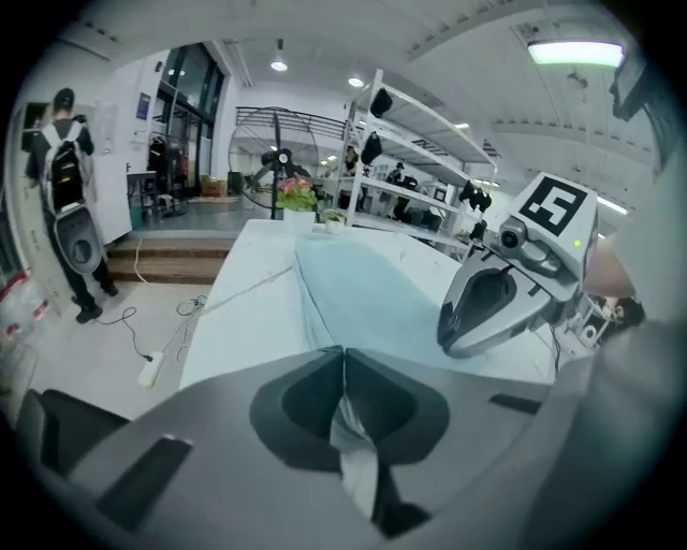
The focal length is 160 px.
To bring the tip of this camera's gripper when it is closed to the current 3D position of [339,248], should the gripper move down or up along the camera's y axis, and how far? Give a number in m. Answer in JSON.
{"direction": "up", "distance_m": 0.107}

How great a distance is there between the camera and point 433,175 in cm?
195.7

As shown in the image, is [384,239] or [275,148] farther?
[275,148]

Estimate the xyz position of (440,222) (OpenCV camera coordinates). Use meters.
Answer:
(1.603, -0.793, 2.380)

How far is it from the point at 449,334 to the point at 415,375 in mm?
92

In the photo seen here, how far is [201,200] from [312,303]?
5.03 meters

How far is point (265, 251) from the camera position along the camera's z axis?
0.30 metres

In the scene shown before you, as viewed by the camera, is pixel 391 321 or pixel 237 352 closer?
pixel 237 352

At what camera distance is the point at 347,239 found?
48.2cm

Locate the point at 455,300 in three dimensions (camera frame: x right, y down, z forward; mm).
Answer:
(113, 29, 142)

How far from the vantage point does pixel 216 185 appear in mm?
3773

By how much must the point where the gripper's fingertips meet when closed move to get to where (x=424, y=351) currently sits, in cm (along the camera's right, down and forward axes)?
(7.8, 3.2, 4.1)

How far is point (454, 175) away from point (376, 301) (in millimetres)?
2192

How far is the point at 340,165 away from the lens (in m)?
1.62

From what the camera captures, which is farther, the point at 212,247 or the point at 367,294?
the point at 212,247

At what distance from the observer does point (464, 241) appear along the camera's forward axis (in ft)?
7.15

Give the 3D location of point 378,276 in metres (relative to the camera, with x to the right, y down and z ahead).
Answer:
(0.064, 0.010, 0.292)

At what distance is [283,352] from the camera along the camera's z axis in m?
0.13

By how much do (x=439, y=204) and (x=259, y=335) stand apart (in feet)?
6.48

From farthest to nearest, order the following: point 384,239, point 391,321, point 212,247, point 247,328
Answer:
point 212,247 > point 384,239 > point 391,321 > point 247,328

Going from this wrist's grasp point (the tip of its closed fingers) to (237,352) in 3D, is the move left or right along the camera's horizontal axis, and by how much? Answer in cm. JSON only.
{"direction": "left", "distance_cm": 10.0}

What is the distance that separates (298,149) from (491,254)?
4.896 ft

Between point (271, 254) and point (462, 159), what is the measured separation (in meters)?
3.03

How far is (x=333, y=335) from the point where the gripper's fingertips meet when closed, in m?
0.05

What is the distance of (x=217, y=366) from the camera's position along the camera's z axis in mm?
101

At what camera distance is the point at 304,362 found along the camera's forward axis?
81mm

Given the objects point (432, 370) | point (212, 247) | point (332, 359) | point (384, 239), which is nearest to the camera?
point (432, 370)
